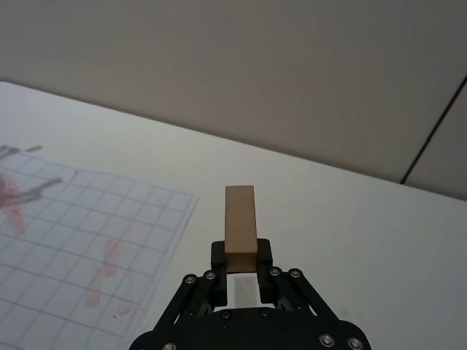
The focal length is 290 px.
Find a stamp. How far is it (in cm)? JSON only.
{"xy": [241, 227], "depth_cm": 16.2}
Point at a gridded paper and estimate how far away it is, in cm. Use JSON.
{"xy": [87, 218], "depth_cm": 31.8}
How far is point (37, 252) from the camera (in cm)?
29.0
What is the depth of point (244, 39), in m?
0.378
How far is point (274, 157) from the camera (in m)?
0.408
